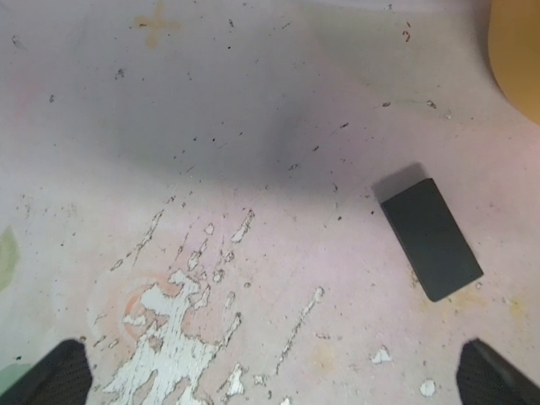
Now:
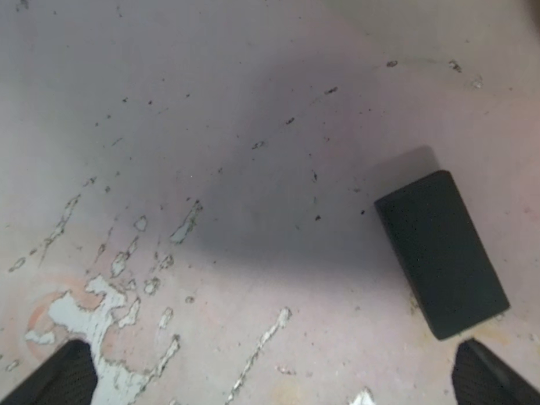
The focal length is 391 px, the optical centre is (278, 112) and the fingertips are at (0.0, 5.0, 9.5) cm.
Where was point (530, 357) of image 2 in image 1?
[504, 315]
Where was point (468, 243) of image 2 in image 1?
[450, 231]
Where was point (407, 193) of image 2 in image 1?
[403, 196]
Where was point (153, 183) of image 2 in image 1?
[217, 199]
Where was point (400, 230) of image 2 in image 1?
[401, 224]
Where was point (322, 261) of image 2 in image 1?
[344, 250]
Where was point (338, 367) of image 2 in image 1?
[361, 331]
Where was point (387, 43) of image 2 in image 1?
[382, 90]
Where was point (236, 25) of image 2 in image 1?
[274, 82]
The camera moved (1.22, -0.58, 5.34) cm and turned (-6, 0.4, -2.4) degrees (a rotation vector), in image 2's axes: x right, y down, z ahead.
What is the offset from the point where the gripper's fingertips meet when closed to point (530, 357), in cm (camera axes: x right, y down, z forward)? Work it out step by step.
In image 1: (504, 315)
Lens distortion: small
With the camera's turn undone = (504, 315) rotated by (6, -0.4, 2.4) degrees = (482, 273)
Shift in y = 273 - 357 = -84 px
Pixels from centre = 273 - 112 = 161 px
Depth = (focal length · move down - pixels from centre · move ahead) / shift = (391 · (-0.58) - 161 · 5.34) / (-84) = (-226.78 - 859.74) / (-84) = -1086.52 / (-84) = 12.9 cm
Right of the camera ≈ 8.3 cm
Down from the camera ≈ 7.5 cm
Offset = (right, down, depth) - fingertips = (8.3, 7.5, 12.9) - (0.0, 5.0, 9.5) = (8.3, 2.5, 3.4) cm
If I closed now, would that point be between the fingertips? no
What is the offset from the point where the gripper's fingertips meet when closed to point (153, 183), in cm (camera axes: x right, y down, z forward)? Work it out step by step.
In image 1: (217, 199)
Lens distortion: small
With the camera's turn undone = (217, 199) rotated by (6, -0.4, 2.4) degrees = (213, 154)
Shift in x = 213 - 153 = 60 px
Pixels from centre = 213 - 278 = -65 px
Depth = (focal length · move right - pixels from centre · move ahead) / shift = (391 · 1.22 - (-65) · 5.34) / 60 = (477.02 - (-347.1)) / 60 = 824.12 / 60 = 13.7 cm
Right of the camera ≈ -4.4 cm
Down from the camera ≈ 2.3 cm
Offset = (right, down, depth) - fingertips = (-4.4, 2.3, 13.7) - (0.0, 5.0, 9.5) = (-4.4, -2.7, 4.2) cm
If I closed now, would that point be between the fingertips? no
